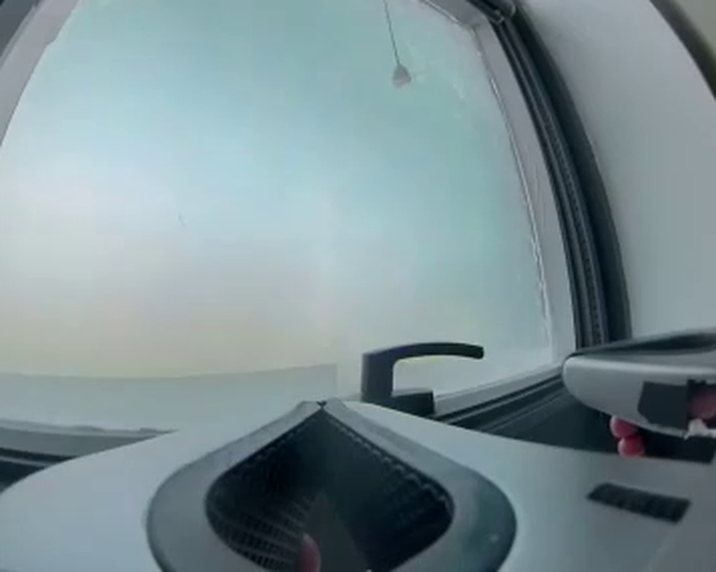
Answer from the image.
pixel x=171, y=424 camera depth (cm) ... 19.2
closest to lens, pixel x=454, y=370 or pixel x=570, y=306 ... pixel x=454, y=370
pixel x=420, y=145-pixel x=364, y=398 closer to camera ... pixel x=364, y=398
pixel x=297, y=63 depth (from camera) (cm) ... 30.1
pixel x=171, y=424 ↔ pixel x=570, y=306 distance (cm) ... 54.8
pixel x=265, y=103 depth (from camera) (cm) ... 27.1
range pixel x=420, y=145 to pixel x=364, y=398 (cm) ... 32.3
